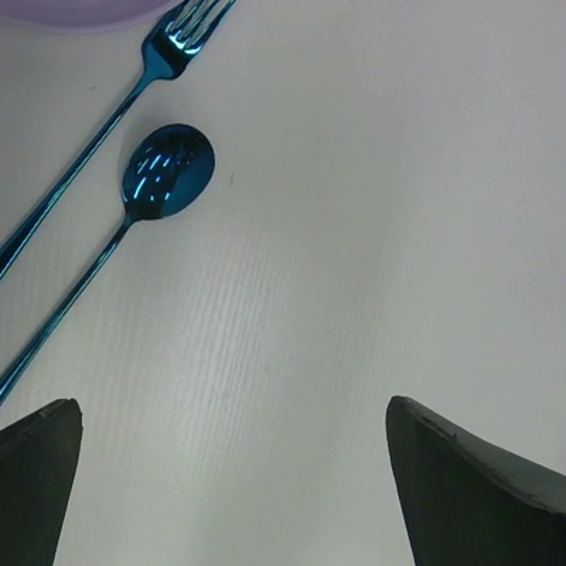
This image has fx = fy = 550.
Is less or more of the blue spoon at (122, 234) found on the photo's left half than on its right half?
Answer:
More
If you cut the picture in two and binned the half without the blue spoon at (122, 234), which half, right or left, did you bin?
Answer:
Right
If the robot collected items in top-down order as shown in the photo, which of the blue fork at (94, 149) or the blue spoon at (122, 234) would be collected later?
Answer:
The blue spoon
